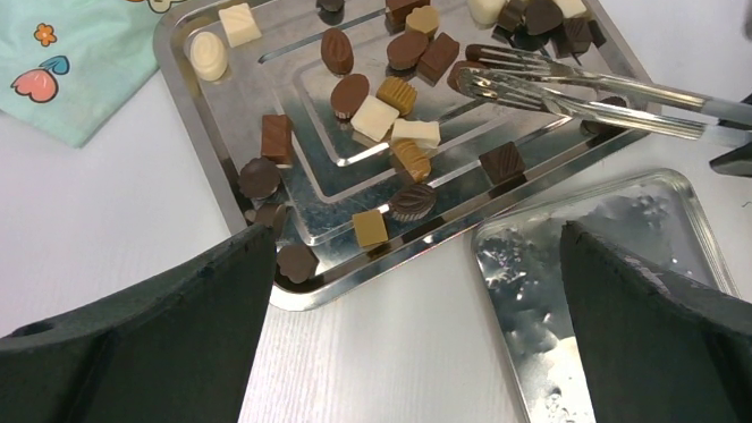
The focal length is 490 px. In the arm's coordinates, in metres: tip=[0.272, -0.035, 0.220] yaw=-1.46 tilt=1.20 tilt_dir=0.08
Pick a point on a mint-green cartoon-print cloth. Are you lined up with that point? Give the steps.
Mint-green cartoon-print cloth: pixel (52, 5)
Going straight down, the gripper lands at: (394, 289)
Error right in the image ≈ -0.251 m
Error up in the image ≈ 0.197 m
Image right, in the arm's axes = (cos(yaw), sin(yaw)) = (cos(-1.46), sin(-1.46)) = (0.111, -0.994)
Image up, in the arm's axes = (-sin(yaw), cos(yaw)) = (0.994, 0.111)
Move = error right × image right + error up × image up = -0.251 × (0.111, -0.994) + 0.197 × (0.994, 0.111) = (0.168, 0.271) m
Target = tip + move = (0.272, -0.035) + (0.168, 0.271) = (0.440, 0.236) m
Length of the move = √(0.168² + 0.271²) = 0.319 m
Lined up (within 0.02 m)? 0.319 ≥ 0.02, so no
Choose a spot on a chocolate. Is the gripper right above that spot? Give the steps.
Chocolate: pixel (336, 44)
Going straight down, the gripper lands at: (394, 289)
Error right in the image ≈ -0.048 m
Error up in the image ≈ 0.183 m
Image right, in the arm's axes = (cos(yaw), sin(yaw)) = (cos(-1.46), sin(-1.46)) = (0.111, -0.994)
Image up, in the arm's axes = (-sin(yaw), cos(yaw)) = (0.994, 0.111)
Move = error right × image right + error up × image up = -0.048 × (0.111, -0.994) + 0.183 × (0.994, 0.111) = (0.177, 0.068) m
Target = tip + move = (0.272, -0.035) + (0.177, 0.068) = (0.449, 0.033) m
Length of the move = √(0.177² + 0.068²) = 0.190 m
Lined up (within 0.02 m)? 0.190 ≥ 0.02, so no
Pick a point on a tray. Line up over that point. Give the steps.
Tray: pixel (343, 180)
Going straight down, the gripper lands at: (394, 289)
Error right in the image ≈ -0.040 m
Error up in the image ≈ 0.078 m
Image right, in the arm's axes = (cos(yaw), sin(yaw)) = (cos(-1.46), sin(-1.46)) = (0.111, -0.994)
Image up, in the arm's axes = (-sin(yaw), cos(yaw)) = (0.994, 0.111)
Move = error right × image right + error up × image up = -0.040 × (0.111, -0.994) + 0.078 × (0.994, 0.111) = (0.073, 0.048) m
Target = tip + move = (0.272, -0.035) + (0.073, 0.048) = (0.345, 0.013) m
Length of the move = √(0.073² + 0.048²) = 0.087 m
Lined up already (within 0.02 m)? 0.087 ≥ 0.02, so no
